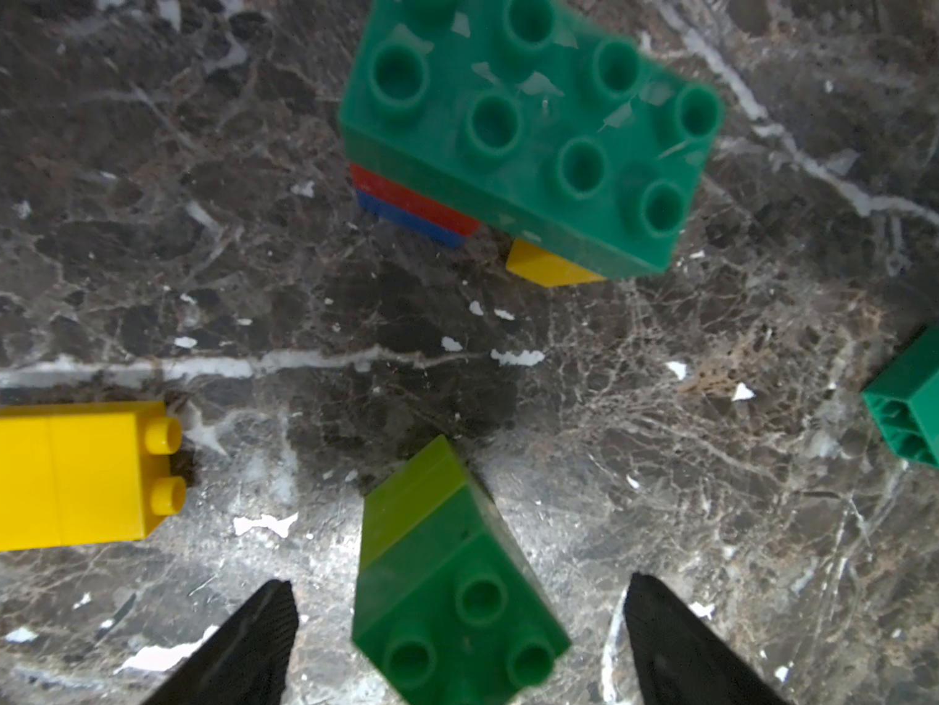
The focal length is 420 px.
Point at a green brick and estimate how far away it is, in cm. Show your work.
Pixel: (553, 134)
Edges: (361, 41), (694, 190)
Size in the image = sqrt((694 - 361)^2 + (190 - 41)^2) = 365 px
True size: about 6.2 cm
Depth = focal length * true size / size in the image = 420 * 6.2 / 365 = 7.1 cm
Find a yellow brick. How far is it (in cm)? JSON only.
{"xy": [67, 479], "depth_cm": 10.3}
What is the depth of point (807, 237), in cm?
14.9
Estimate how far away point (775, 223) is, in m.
0.146
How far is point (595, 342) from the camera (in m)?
0.139
